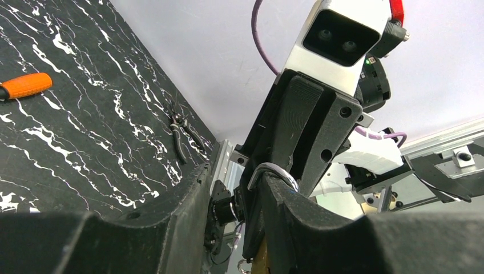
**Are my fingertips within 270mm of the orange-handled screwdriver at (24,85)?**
no

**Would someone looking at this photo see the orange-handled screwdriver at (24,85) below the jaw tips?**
no

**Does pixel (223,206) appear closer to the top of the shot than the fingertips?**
no

